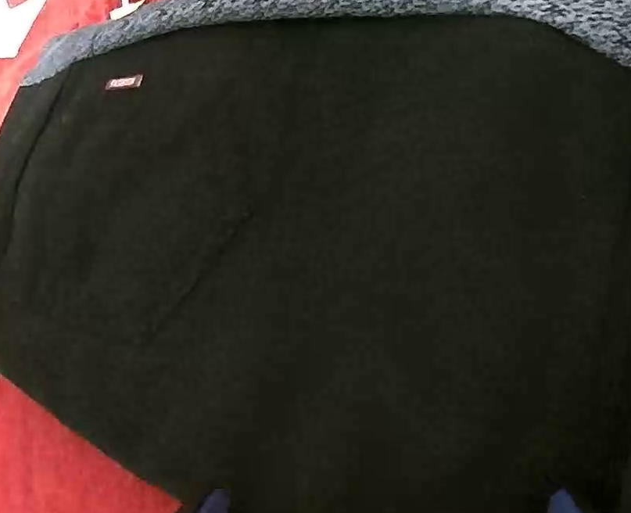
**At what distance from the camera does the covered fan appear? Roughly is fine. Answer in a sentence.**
I can't answer that: there isn't a covered fan in the photo.

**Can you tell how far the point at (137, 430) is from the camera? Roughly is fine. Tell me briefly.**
Somewhere near 0.15 metres.

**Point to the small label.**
(123, 84)

